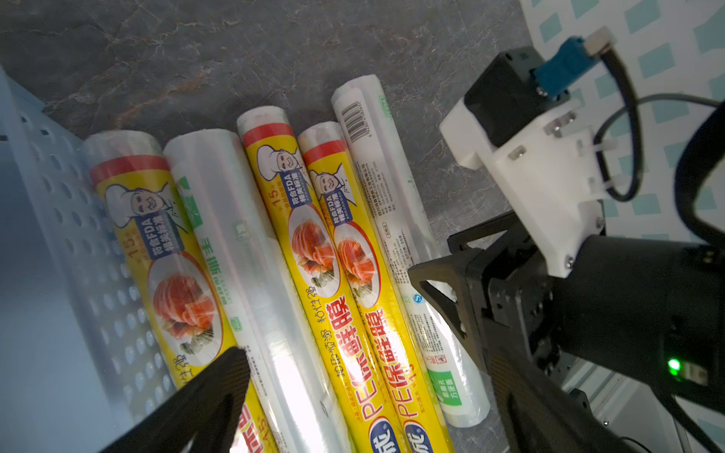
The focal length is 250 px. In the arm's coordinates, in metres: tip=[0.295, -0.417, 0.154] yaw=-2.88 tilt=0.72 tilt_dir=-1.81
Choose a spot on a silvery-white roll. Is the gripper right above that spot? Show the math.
Silvery-white roll: pixel (205, 154)
Spot straight below the gripper: (310, 311)
Offset right in the picture ≈ -0.075 m
Offset up in the picture ≈ 0.100 m
Picture right, in the arm's axes = (cos(yaw), sin(yaw)) = (cos(-2.88), sin(-2.88)) = (-0.966, -0.259)
Picture up, in the arm's axes = (-sin(yaw), cos(yaw)) = (0.259, -0.966)
Move = offset right × picture right + offset up × picture up = -0.075 × (-0.966, -0.259) + 0.100 × (0.259, -0.966) = (0.098, -0.077) m
Target = tip + move = (0.295, -0.417) + (0.098, -0.077) = (0.393, -0.494) m
Distance to move = √(0.098² + (-0.077)²) = 0.125 m
Lined up (within 0.02 m)? 0.125 ≥ 0.02, so no
